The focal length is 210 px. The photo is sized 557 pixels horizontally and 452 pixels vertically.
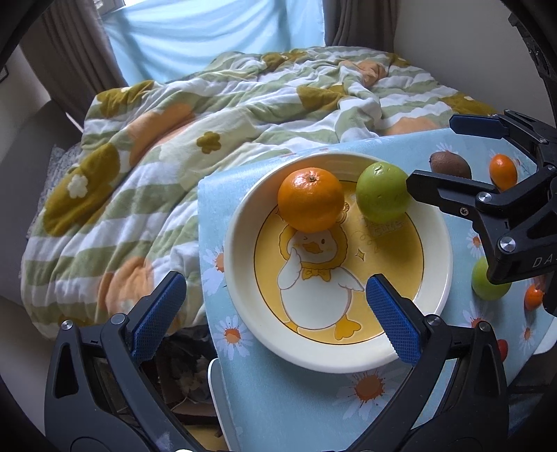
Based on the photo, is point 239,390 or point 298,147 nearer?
point 239,390

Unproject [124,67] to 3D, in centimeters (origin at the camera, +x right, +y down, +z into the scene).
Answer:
(-90.4, -86.0, 80.1)

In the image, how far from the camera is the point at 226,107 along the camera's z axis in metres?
0.642

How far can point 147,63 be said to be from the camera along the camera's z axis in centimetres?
88.1

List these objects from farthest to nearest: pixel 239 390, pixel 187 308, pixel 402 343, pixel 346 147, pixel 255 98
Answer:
1. pixel 255 98
2. pixel 187 308
3. pixel 346 147
4. pixel 239 390
5. pixel 402 343

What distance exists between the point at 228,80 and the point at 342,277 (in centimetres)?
77.1

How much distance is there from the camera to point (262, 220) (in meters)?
0.204

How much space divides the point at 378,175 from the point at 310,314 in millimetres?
129

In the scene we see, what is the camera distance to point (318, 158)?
0.681ft

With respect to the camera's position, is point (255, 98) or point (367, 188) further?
point (255, 98)

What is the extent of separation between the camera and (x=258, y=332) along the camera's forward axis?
132mm

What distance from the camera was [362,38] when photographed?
95.8 cm

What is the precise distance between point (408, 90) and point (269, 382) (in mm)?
987

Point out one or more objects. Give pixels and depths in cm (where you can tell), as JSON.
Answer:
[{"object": "blue daisy cloth", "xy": [279, 400]}, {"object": "rumpled flowered quilt", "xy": [173, 156], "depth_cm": 49.8}, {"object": "kiwi", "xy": [449, 164], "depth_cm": 19.0}, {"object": "cream plate", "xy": [237, 265], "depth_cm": 16.8}, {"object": "green apple", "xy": [381, 193], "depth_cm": 16.1}, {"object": "small orange fruit", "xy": [503, 170]}]

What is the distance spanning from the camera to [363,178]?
0.177 m

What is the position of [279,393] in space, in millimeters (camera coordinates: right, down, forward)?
(1, 151, 132)

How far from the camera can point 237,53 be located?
898 millimetres

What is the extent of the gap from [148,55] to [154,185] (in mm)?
1052
